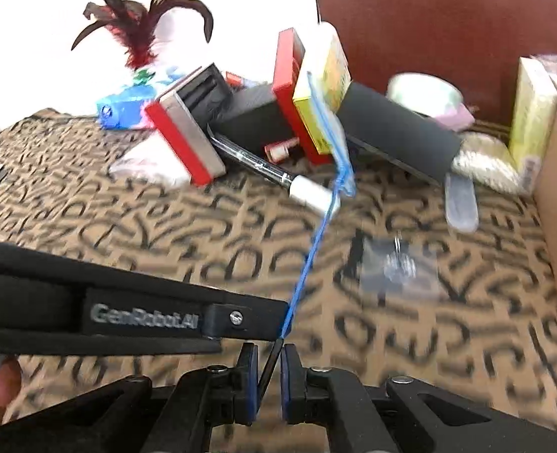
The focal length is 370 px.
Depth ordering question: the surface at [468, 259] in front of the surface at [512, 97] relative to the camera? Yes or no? Yes.
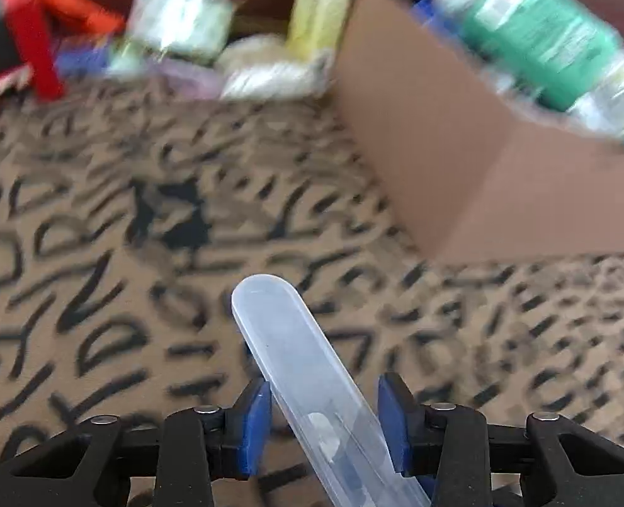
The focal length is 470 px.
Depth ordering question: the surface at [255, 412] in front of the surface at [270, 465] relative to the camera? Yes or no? Yes.
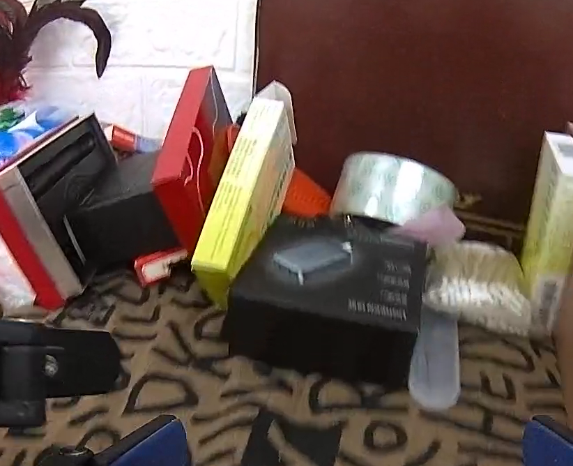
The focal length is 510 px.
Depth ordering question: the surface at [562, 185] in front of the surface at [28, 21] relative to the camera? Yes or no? Yes.
